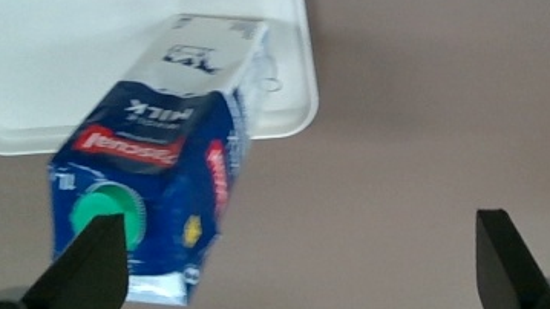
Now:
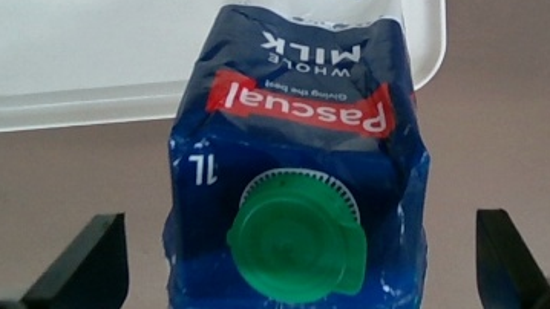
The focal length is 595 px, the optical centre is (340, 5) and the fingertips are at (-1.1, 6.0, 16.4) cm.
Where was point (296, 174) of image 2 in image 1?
[112, 186]
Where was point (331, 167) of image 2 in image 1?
[131, 182]
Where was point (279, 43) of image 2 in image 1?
[141, 107]
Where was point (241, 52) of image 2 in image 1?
[112, 113]
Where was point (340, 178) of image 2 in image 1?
[135, 189]
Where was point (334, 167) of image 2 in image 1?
[133, 183]
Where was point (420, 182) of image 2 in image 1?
[181, 193]
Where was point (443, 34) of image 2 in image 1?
[315, 91]
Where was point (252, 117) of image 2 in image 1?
[98, 153]
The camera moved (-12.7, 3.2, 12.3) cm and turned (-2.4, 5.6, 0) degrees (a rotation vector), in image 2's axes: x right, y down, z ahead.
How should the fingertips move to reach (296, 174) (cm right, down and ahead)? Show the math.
In image 1: (112, 186)
Lens distortion: small
With the camera's turn undone = (112, 186) rotated by (2.4, -5.6, 0) degrees = (46, 166)
Parallax in x = 46 - 296 = -250 px
Pixels from centre = 46 - 340 = -294 px
Depth = (focal length * move right - pixels from centre * move ahead) / parallax = (595 * (-12.7) - (-294) * 12.3) / (-250) = (-7556.5 - (-3616.2)) / (-250) = -3940.3 / (-250) = 15.8 cm
Right of the camera = (x - centre x) * depth / focal length = (296 - 340) * 15.8 / 595 = -1.2 cm
Down from the camera = (y - centre y) * depth / focal length = (174 - 5) * 15.8 / 595 = 4.5 cm
From the fingertips = (right, down, depth) - fingertips = (-1.2, 4.5, 15.8) - (-1.1, 6.0, 16.4) = (-0.1, -1.5, -0.6) cm
Would the fingertips close on that exact spot? maybe
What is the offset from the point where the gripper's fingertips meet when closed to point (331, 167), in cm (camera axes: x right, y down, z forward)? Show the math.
In image 1: (131, 182)
Lens distortion: small
With the camera's turn undone = (131, 182) rotated by (2.4, -5.6, 0) degrees = (66, 162)
Parallax in x = 66 - 331 = -265 px
Pixels from centre = 66 - 340 = -274 px
Depth = (focal length * move right - pixels from centre * move ahead) / parallax = (595 * (-12.7) - (-274) * 12.3) / (-265) = (-7556.5 - (-3370.2)) / (-265) = -4186.3 / (-265) = 15.8 cm
Right of the camera = (x - centre x) * depth / focal length = (331 - 340) * 15.8 / 595 = -0.2 cm
Down from the camera = (y - centre y) * depth / focal length = (167 - 5) * 15.8 / 595 = 4.3 cm
From the fingertips = (right, down, depth) - fingertips = (-0.2, 4.3, 15.8) - (-1.1, 6.0, 16.4) = (0.9, -1.7, -0.6) cm
Would the fingertips close on that exact spot? maybe
